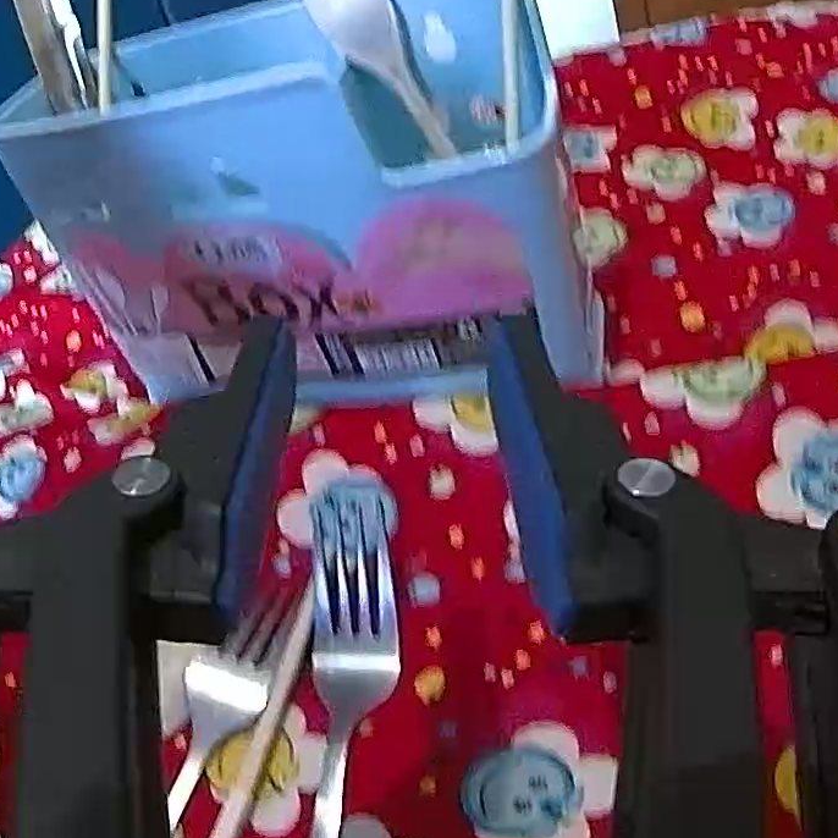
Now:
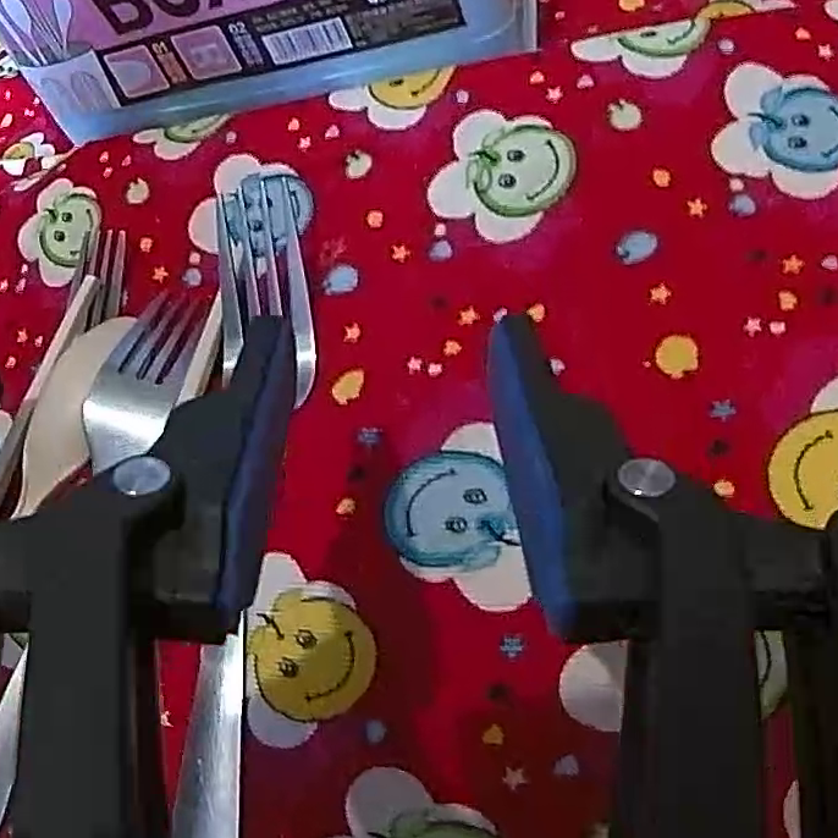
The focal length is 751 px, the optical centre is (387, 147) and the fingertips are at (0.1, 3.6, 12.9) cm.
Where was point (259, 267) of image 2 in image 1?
[347, 567]
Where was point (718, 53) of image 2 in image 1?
[770, 400]
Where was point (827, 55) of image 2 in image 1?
out of view
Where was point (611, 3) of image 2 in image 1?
[673, 315]
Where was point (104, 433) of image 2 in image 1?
[204, 702]
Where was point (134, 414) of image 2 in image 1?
[231, 685]
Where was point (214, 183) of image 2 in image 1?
[302, 478]
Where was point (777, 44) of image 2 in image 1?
[823, 391]
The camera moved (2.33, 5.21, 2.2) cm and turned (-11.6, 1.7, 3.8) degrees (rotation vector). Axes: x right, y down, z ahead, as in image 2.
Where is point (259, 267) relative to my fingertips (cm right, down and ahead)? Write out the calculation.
Same point in image 1: (347, 567)
Lens distortion: too large to triangulate
Estimated depth ≈ 20.1 cm
Right of the camera = (x − centre x) × depth ÷ focal length = (259 − 387) × 20.1 ÷ 751 = -3.4 cm
Down from the camera = (y − centre y) × depth ÷ focal length = (267 − 147) × 20.1 ÷ 751 = 3.2 cm
Offset = (right, down, depth) − fingertips = (-3.4, 3.2, 20.1) − (0.1, 3.6, 12.9) = (-3.5, -0.4, 7.2) cm
Would closing now pinch that exact spot? no
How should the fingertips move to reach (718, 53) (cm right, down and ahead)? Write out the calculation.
Same point in image 1: (770, 400)
Lens distortion: too large to triangulate
Estimated depth ≈ 18.4 cm
Right of the camera ≈ 8.8 cm
Down from the camera ≈ -2.5 cm
Offset = (right, down, depth) − fingertips = (8.8, -2.5, 18.4) − (0.1, 3.6, 12.9) = (8.7, -6.1, 5.5) cm
Would closing now pinch that exact spot? no
